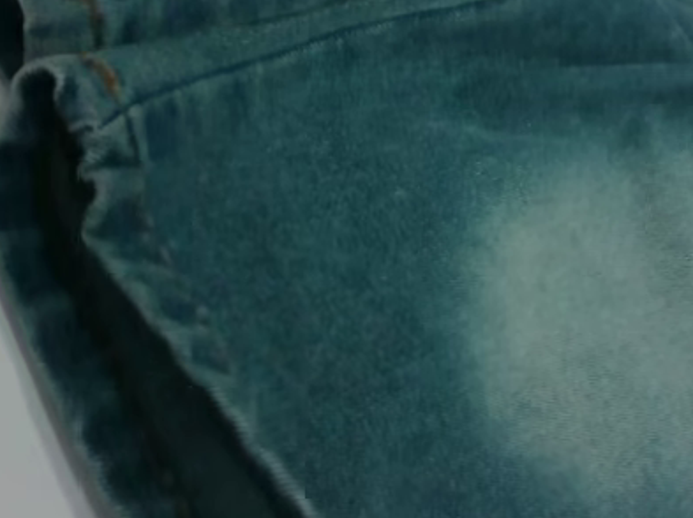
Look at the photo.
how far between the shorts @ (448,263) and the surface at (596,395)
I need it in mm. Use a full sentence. The vector from the shorts @ (448,263) to the surface at (596,395) has a length of 50 mm.
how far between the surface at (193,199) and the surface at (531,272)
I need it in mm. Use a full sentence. The vector from the surface at (193,199) to the surface at (531,272) has a length of 97 mm.
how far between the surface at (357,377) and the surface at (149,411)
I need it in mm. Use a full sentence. The vector from the surface at (357,377) to the surface at (149,411) has a length of 47 mm.
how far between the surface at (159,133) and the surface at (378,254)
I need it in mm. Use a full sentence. The vector from the surface at (159,133) to the surface at (378,254) has a length of 59 mm.
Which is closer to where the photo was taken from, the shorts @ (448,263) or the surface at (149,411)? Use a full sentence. Weighing the shorts @ (448,263) against the surface at (149,411) for camera distance, the nearer is the surface at (149,411).
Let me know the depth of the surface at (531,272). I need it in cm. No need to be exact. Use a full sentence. The distance between the lens and the surface at (531,272) is 27 cm.
